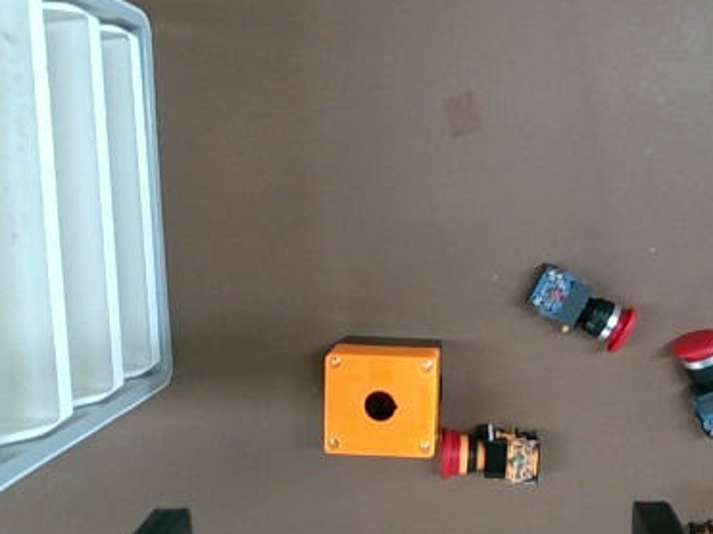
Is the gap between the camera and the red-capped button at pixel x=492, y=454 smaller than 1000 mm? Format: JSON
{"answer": true}

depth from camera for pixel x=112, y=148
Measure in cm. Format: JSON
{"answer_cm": 54.3}

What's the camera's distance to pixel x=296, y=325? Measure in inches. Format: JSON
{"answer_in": 23.2}

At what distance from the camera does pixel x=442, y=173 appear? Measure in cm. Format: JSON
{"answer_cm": 55.5}

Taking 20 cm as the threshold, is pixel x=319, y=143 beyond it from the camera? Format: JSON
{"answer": true}

